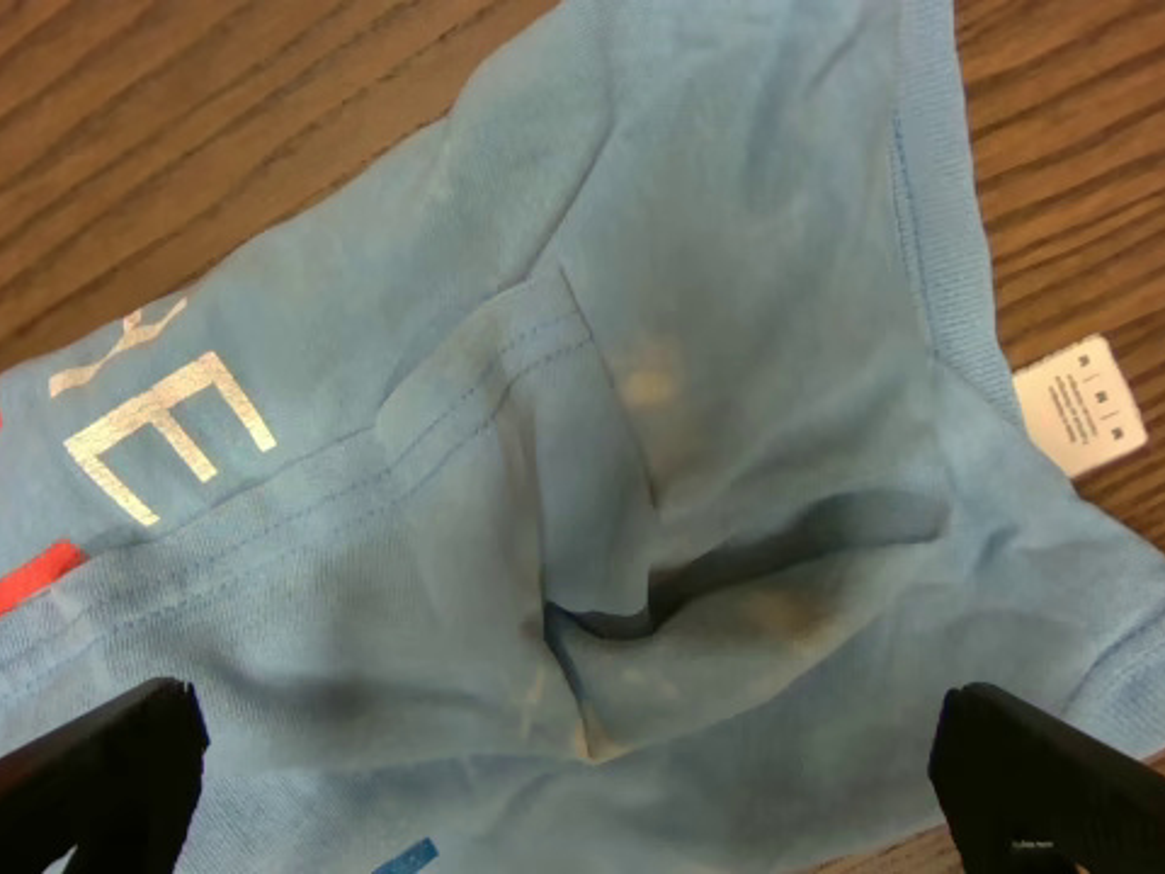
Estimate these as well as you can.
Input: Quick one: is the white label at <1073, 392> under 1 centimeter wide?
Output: No.
